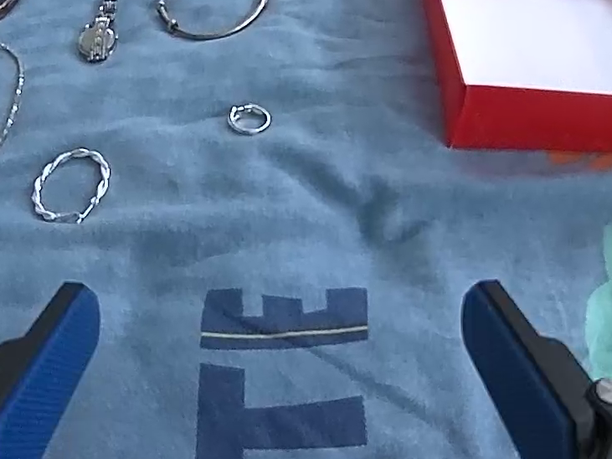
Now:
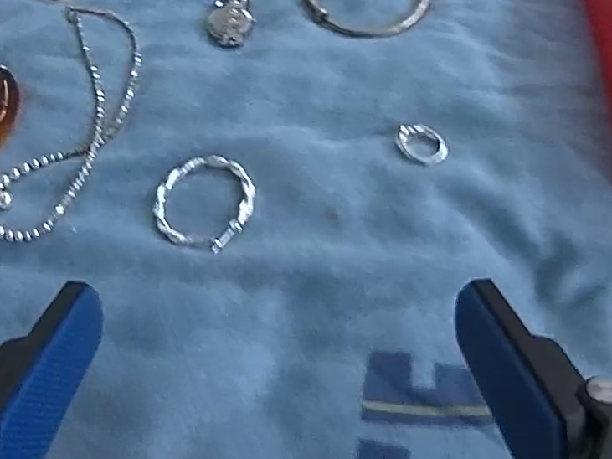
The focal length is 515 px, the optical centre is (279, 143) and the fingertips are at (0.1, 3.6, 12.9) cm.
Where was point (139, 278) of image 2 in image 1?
[19, 250]
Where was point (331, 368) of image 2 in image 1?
[173, 306]
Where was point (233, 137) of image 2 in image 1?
[93, 132]
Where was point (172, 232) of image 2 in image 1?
[46, 212]
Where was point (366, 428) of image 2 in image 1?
[205, 354]
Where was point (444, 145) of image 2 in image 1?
[270, 117]
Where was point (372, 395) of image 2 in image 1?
[210, 327]
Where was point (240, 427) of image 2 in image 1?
[102, 362]
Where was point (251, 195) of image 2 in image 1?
[107, 176]
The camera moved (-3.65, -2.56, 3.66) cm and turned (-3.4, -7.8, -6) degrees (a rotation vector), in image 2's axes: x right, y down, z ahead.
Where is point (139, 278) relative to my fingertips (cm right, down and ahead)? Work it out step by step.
In image 1: (19, 250)
Lens distortion: significant, but it mostly cancels in the depth
With the camera's turn undone = (19, 250) rotated by (3.4, 7.8, 6) degrees = (96, 191)
Disparity in y = 191 - 278 = -87 px
Pixels from centre = 191 - 143 = 48 px
Depth = (focal length · move down - pixels from centre · move ahead) / disparity = (515 · (-2.56) - 48 · 3.66) / (-87) = (-1318.4 - 175.68) / (-87) = -1494.08 / (-87) = 17.2 cm
Right of the camera ≈ -4.9 cm
Down from the camera ≈ 4.7 cm
Offset = (right, down, depth) - fingertips = (-4.9, 4.7, 17.2) - (0.1, 3.6, 12.9) = (-5.0, 1.1, 4.3) cm
Between the fingers? no
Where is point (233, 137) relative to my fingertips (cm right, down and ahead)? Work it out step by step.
In image 1: (93, 132)
Lens distortion: too large to triangulate
Estimated depth ≈ 21.6 cm
Right of the camera = (x - centre x) · depth / focal length = (233 - 279) · 21.6 / 515 = -1.9 cm
Down from the camera = (y - centre y) · depth / focal length = (137 - 143) · 21.6 / 515 = -0.3 cm
Offset = (right, down, depth) - fingertips = (-1.9, -0.3, 21.6) - (0.1, 3.6, 12.9) = (-2.0, -3.9, 8.7) cm
Between the fingers? no
